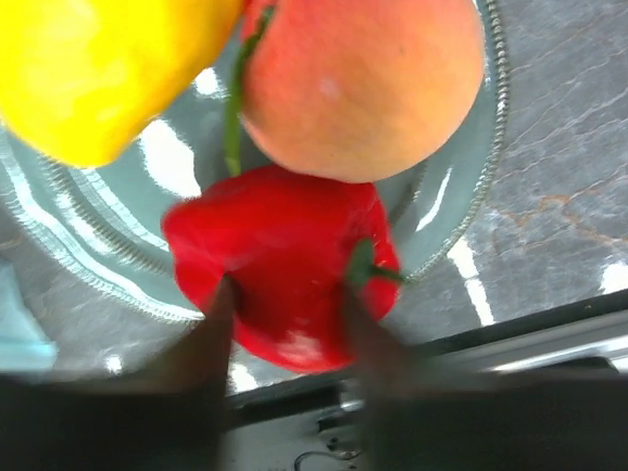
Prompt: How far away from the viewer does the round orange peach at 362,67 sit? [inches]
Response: 3.9 in

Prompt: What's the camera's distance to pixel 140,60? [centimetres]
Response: 11.5 cm

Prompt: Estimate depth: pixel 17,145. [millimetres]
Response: 177 mm

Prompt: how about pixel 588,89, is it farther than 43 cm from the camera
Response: no

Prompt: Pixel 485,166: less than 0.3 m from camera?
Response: yes

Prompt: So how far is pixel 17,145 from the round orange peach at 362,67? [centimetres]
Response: 15.9 cm

